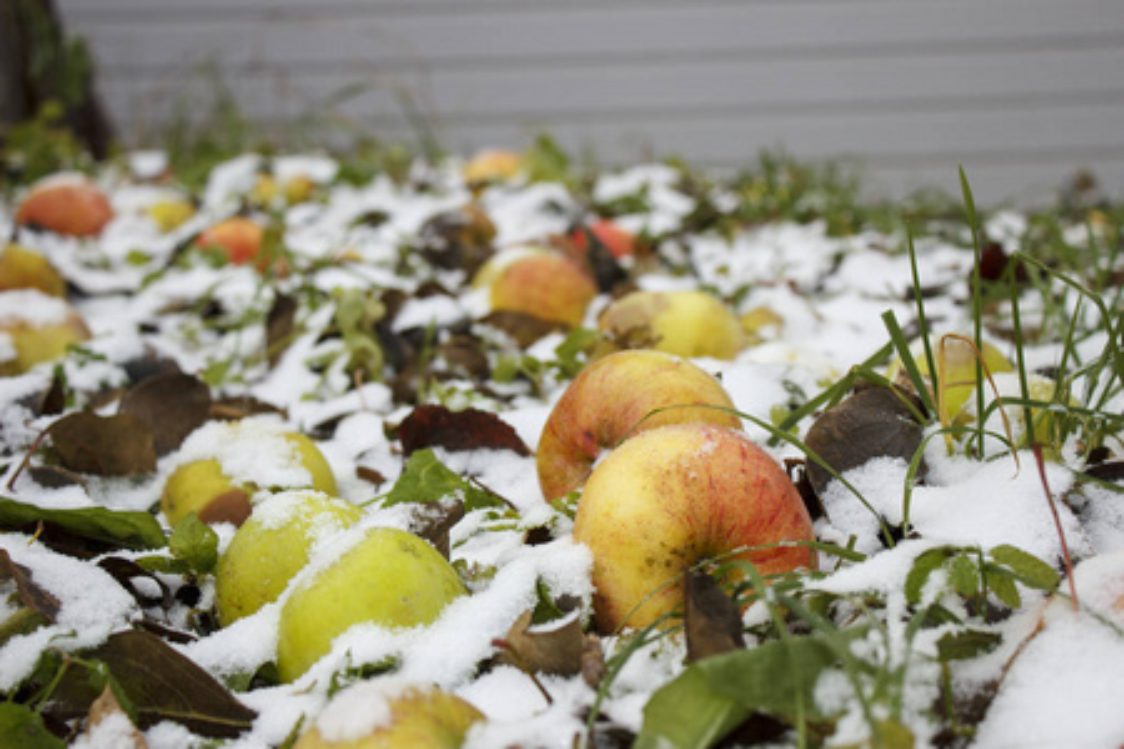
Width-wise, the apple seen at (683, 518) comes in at 2.7 inches.
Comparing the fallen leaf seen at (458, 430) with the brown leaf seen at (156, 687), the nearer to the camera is the brown leaf.
